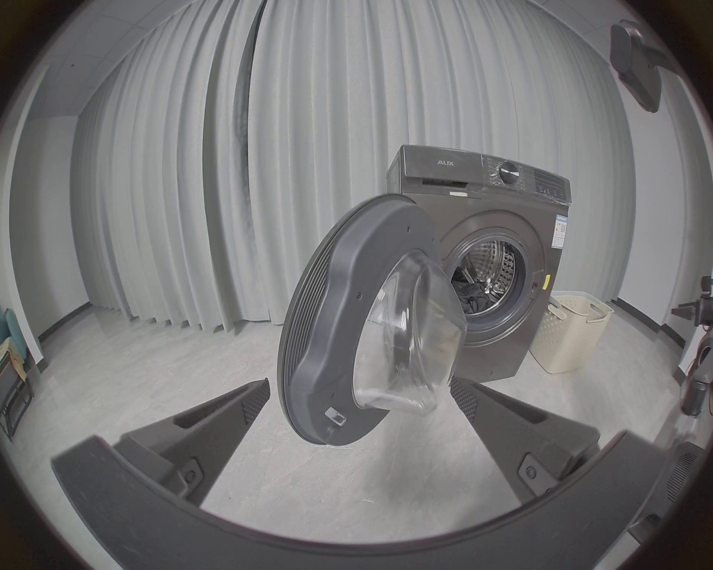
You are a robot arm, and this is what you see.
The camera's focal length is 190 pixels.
Input: How much distance separates the camera from pixel x=361, y=278, in m?
Output: Maybe 0.196 m.
Input: How far is pixel x=273, y=351 located from pixel x=252, y=306, in m?
Output: About 0.333 m.
Input: Estimate how far from the lens pixel x=273, y=351 is. (in m)
Output: It's about 0.964 m away.
Input: Quick one: depth of pixel x=283, y=274, in m?
Output: I'd estimate 1.087 m.
Input: Any idea how far pixel x=361, y=278 is from pixel x=435, y=161, in m?
Output: I get 0.413 m.
